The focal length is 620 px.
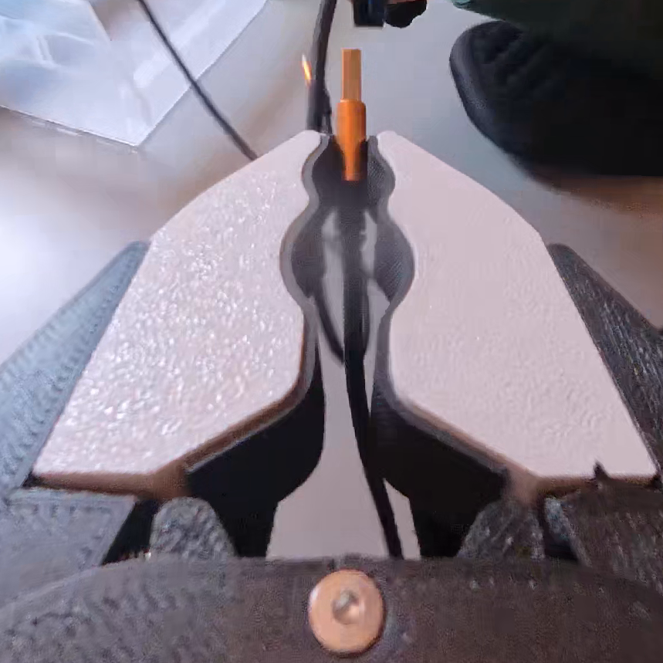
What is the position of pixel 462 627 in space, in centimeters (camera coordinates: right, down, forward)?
(1.1, 2.2, 5.6)

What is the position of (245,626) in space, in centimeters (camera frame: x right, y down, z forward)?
(-0.6, 2.2, 5.6)

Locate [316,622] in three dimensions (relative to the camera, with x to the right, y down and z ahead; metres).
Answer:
(-0.001, 0.022, 0.057)

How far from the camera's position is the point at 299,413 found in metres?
0.075

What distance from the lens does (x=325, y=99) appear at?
0.160 meters

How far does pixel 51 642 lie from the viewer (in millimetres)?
56

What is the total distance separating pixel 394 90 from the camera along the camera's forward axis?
15.05 inches

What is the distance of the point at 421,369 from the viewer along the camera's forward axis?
0.078 meters

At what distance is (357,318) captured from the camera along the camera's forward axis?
0.486ft

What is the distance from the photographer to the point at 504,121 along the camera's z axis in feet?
1.116

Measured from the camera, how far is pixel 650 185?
0.343m

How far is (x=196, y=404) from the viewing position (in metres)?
0.075
